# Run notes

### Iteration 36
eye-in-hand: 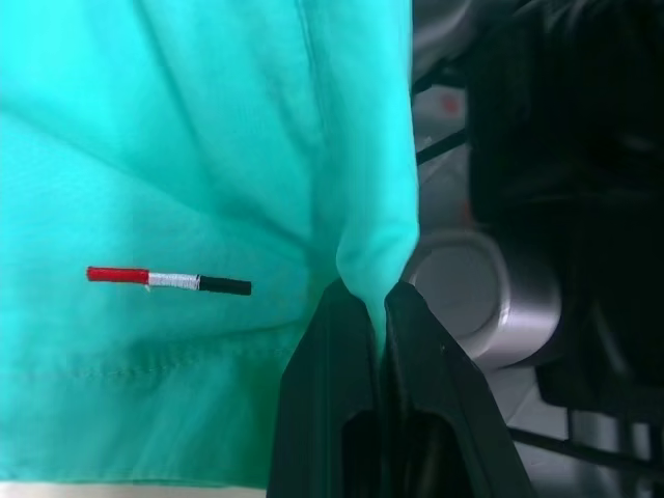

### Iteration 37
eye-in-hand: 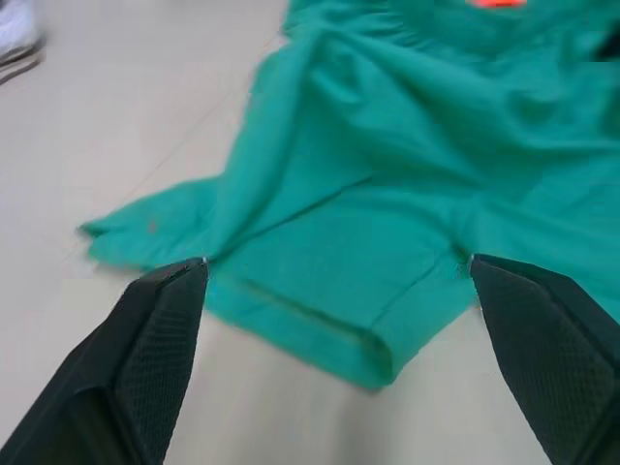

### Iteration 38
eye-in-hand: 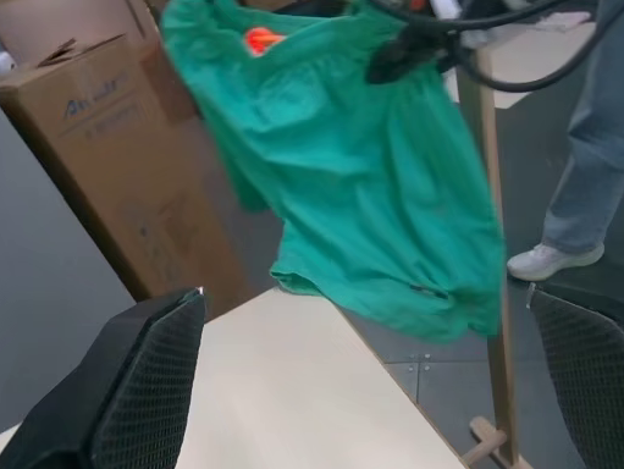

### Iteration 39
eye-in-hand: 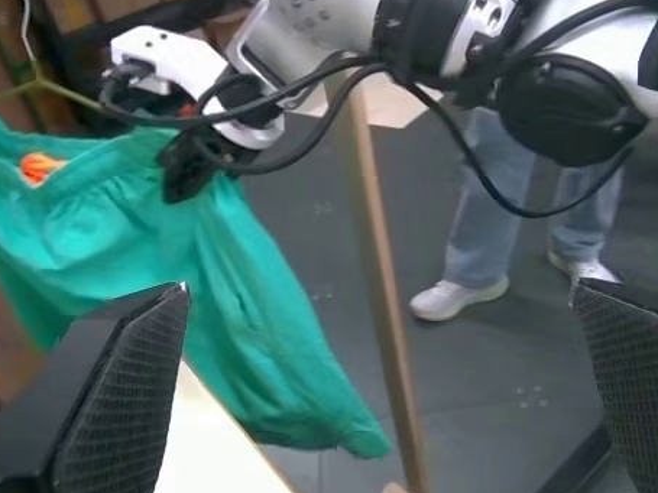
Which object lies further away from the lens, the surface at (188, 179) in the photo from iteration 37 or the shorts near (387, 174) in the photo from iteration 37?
The surface at (188, 179) in the photo from iteration 37
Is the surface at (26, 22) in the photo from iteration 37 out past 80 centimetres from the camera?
No
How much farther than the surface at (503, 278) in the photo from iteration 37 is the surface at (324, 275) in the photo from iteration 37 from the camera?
11.5 centimetres
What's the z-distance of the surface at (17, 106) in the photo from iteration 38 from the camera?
93.3 centimetres
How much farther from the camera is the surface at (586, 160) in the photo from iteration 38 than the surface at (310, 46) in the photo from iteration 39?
70.3 centimetres
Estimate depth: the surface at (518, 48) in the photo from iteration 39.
28.4 centimetres
